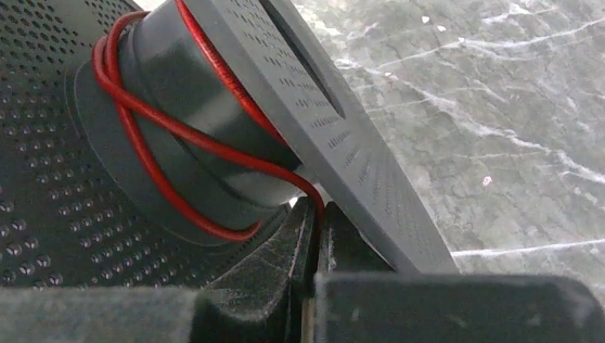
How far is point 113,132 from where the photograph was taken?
0.145 metres

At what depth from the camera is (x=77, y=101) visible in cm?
15.0

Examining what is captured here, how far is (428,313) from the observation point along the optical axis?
3.2cm

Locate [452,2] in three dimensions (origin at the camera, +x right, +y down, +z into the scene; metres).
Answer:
(0.080, -0.090, 0.241)

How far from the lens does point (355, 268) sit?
88 millimetres

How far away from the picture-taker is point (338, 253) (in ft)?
0.314

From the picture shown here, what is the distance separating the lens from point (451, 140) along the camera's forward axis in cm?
23.3

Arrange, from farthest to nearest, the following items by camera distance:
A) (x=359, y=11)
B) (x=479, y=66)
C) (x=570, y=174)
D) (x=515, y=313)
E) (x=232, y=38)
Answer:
(x=359, y=11)
(x=479, y=66)
(x=570, y=174)
(x=232, y=38)
(x=515, y=313)

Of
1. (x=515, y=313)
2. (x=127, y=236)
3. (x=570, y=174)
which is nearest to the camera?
(x=515, y=313)

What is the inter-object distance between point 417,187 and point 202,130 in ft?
0.439

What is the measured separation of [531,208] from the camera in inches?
8.29

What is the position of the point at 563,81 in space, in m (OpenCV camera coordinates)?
(0.122, -0.042, 0.209)

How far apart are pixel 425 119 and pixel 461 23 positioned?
54mm

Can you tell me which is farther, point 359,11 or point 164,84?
point 359,11

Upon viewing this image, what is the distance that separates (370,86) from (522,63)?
8.1 cm

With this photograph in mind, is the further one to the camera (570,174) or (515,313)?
(570,174)

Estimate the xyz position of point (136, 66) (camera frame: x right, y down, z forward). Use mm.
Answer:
(-50, -32, 147)

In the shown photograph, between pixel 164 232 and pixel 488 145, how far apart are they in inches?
6.13

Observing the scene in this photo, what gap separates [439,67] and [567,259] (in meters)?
0.112

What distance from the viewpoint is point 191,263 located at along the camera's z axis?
0.153 meters

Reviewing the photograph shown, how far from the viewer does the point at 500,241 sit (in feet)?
0.708

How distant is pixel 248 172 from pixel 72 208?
49mm

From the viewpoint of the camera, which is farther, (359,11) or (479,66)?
(359,11)
